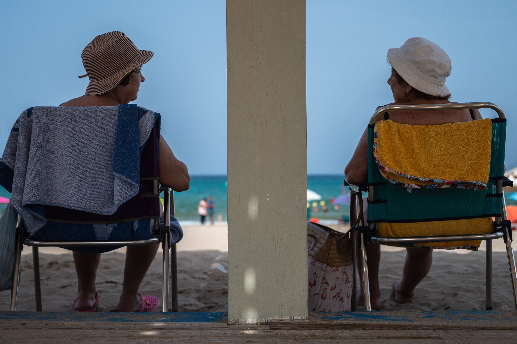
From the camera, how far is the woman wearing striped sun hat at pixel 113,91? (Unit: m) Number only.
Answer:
2.050
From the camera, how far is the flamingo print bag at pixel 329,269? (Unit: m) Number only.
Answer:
1.923
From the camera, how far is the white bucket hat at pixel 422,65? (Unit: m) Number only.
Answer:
1.931
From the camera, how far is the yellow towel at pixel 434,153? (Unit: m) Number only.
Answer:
1.742
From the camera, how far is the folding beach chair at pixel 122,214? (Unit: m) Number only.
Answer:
1.778
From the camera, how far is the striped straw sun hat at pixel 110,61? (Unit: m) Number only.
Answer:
2.009
